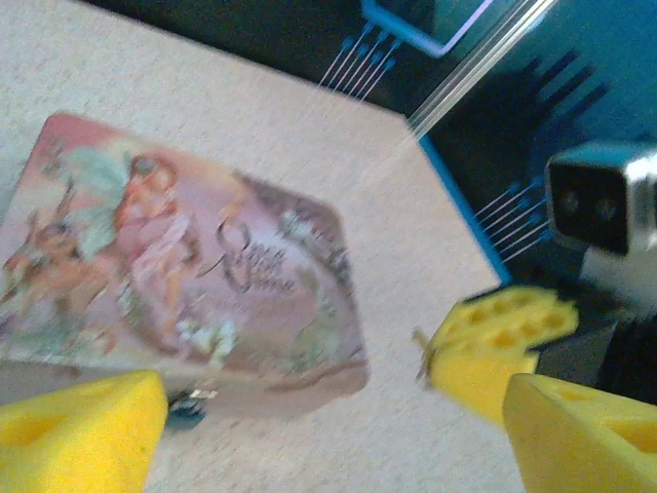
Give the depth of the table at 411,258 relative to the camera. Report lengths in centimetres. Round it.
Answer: 58 centimeters
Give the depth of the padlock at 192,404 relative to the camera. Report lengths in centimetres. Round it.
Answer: 25 centimeters
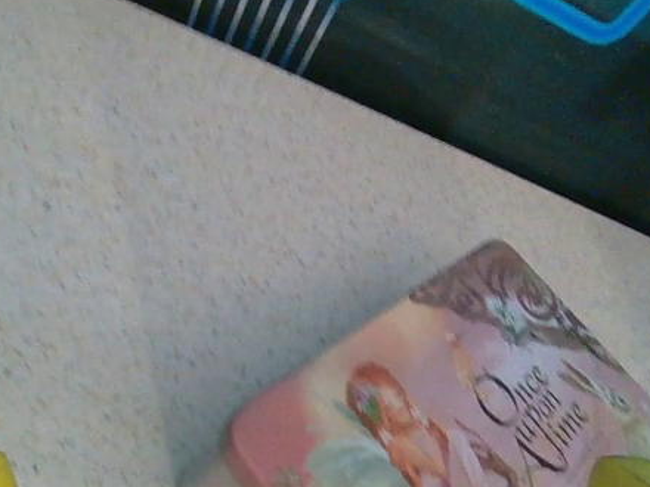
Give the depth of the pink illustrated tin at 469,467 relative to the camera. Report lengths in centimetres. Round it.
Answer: 26 centimeters
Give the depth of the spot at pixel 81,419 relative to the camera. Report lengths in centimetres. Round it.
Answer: 27 centimeters
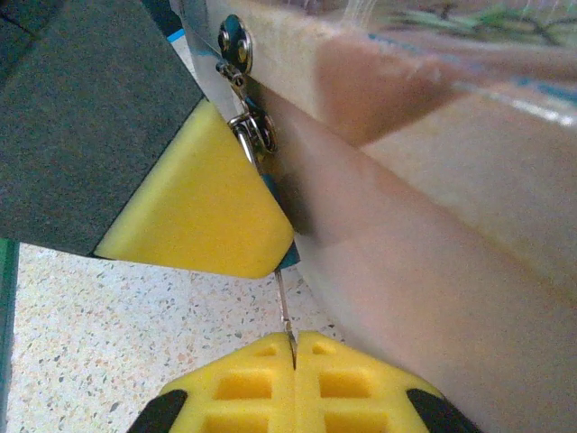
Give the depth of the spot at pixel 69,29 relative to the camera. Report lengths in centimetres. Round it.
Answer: 6 centimeters
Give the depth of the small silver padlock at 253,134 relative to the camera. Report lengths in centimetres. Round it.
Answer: 10 centimeters
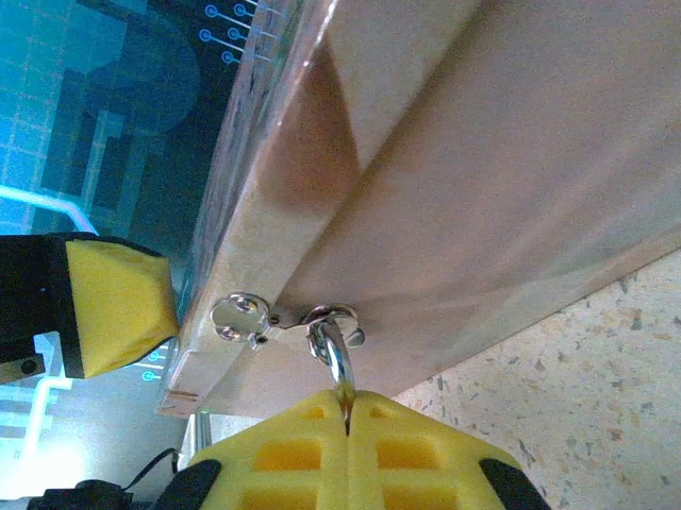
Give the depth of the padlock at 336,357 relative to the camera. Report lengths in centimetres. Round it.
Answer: 9 centimeters
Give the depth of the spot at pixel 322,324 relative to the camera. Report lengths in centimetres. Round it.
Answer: 10 centimeters
